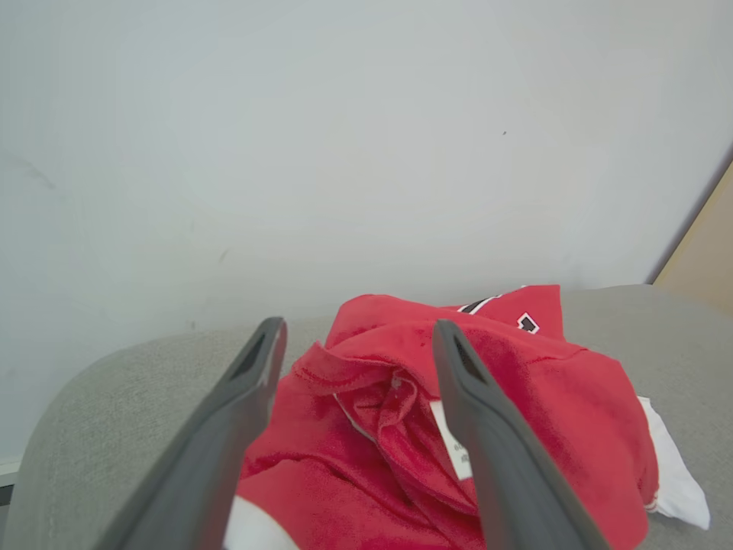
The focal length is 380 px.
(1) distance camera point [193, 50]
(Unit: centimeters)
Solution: About 32.4 cm.
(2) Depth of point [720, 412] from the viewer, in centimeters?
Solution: About 29.5 cm.
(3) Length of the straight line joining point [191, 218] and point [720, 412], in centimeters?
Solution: About 52.3 cm.
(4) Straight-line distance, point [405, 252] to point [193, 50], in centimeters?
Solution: About 34.1 cm.
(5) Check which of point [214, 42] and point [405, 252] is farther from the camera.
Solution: Point [405, 252].
